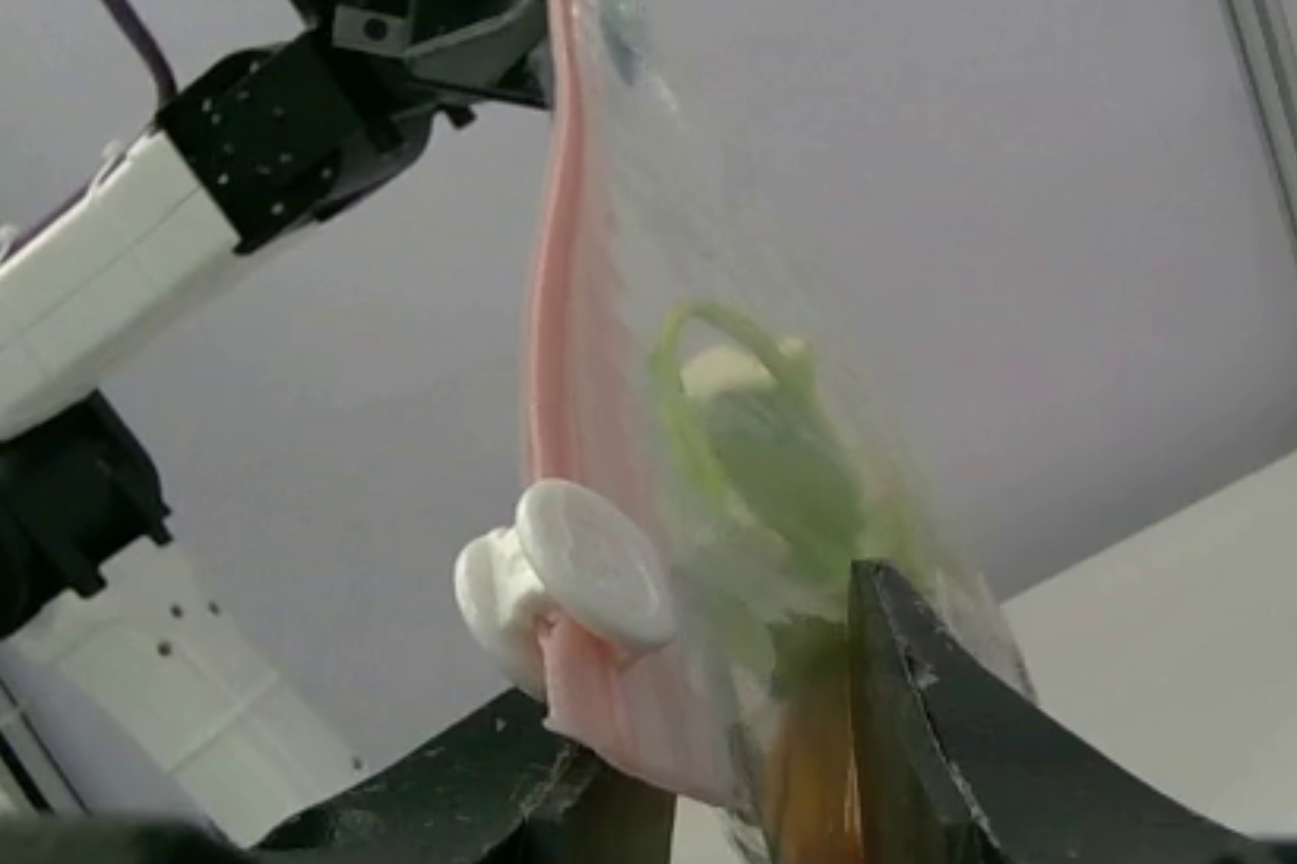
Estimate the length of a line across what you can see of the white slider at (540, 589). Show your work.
Real size ≈ 1.8 cm
Opposite edges: (466, 621), (649, 544)
Size in the image = sqrt((649 - 466)^2 + (621 - 544)^2) = 199 px
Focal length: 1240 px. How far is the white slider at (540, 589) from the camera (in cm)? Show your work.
Distance = focal length * real size / size in the image = 1240 * 1.8 / 199 = 11.2 cm
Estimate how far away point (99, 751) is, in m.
0.835
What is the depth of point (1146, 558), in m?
0.890
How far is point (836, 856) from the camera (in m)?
0.130
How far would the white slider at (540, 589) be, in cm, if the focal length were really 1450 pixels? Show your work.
Distance = focal length * real size / size in the image = 1450 * 1.8 / 199 = 13.1 cm
